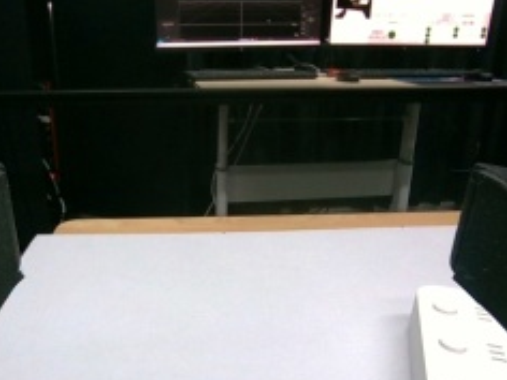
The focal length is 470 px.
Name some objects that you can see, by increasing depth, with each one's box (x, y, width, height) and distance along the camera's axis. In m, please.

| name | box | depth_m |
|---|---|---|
| computer keyboard | [185, 69, 133, 13] | 1.705 |
| computer keyboard | [342, 69, 150, 10] | 1.721 |
| white desk | [195, 75, 248, 142] | 2.031 |

